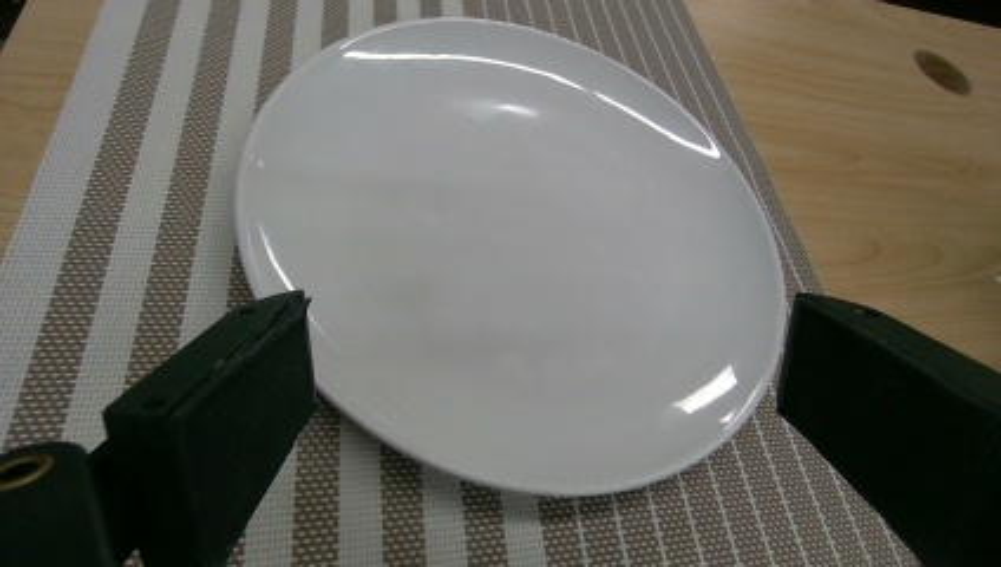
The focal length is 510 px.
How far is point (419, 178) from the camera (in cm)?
19.9
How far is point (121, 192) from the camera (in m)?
0.17
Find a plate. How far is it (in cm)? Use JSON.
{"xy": [506, 213], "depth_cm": 20.2}
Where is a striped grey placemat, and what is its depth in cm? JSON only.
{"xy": [123, 275], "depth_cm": 15.2}
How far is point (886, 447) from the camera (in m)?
0.07
